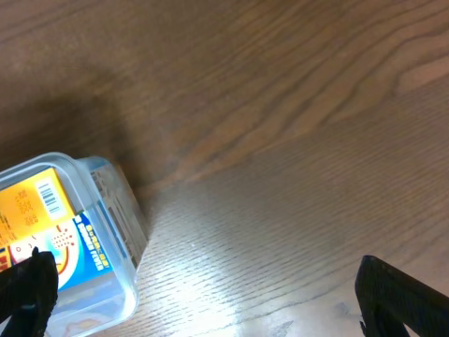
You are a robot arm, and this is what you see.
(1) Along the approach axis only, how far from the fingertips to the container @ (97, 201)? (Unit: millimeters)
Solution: approximately 126 millimeters
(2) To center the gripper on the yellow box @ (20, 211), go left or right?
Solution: left
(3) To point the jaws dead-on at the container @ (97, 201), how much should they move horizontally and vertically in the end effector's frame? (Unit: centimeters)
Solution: 8.3 centimeters left, 4.8 centimeters down
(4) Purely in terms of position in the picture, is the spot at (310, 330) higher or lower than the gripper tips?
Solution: lower
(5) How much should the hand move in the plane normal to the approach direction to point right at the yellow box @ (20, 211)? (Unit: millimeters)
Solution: 135 millimeters left, 48 millimeters down
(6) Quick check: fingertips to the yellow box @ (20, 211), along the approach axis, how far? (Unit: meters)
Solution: approximately 0.113 meters
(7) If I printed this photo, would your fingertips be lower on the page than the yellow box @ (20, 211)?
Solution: yes
